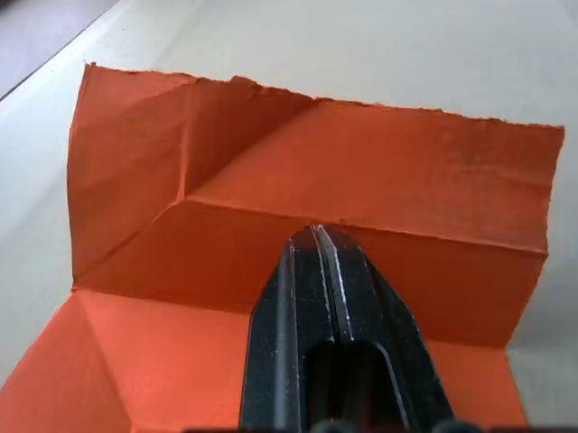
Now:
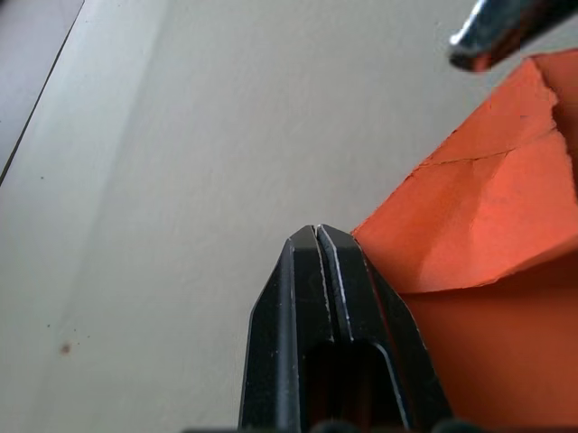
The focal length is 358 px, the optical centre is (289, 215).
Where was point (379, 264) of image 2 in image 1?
on the gripper
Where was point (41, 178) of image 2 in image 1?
out of view
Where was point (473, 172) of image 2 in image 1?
hidden
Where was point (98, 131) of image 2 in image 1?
[42, 173]
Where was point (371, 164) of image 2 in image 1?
hidden
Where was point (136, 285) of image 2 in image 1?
[28, 329]
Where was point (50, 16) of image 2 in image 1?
[31, 59]
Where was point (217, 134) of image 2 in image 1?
hidden
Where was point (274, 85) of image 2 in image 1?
hidden
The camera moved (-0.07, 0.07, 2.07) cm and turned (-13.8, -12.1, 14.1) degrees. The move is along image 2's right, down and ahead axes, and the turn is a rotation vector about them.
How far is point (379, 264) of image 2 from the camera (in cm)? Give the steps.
Match in image 1: it moves with the camera, so can't triangulate
Depth ≈ 9.0 cm
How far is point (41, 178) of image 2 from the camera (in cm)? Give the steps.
Match in image 1: out of view, so can't triangulate
Depth ≈ 14.4 cm
